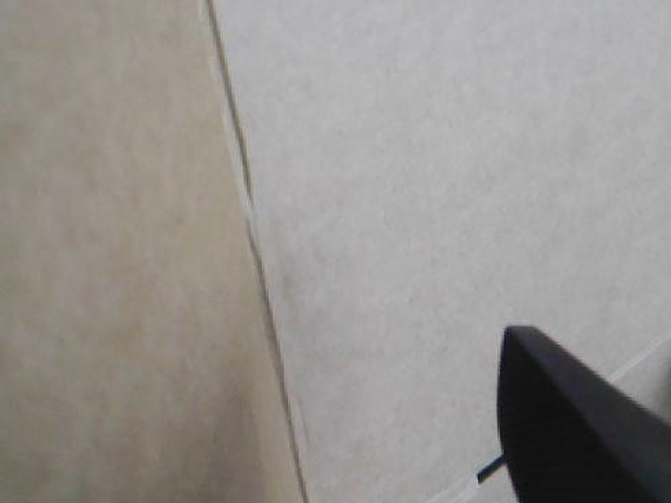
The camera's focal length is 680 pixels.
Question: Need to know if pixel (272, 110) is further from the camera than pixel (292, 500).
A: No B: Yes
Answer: A

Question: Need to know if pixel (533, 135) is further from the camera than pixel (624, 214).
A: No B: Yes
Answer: A

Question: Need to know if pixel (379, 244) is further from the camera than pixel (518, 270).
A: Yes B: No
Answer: B

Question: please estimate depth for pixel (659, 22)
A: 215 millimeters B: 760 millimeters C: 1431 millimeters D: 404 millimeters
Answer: A

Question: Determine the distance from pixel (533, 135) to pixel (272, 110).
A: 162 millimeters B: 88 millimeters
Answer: B

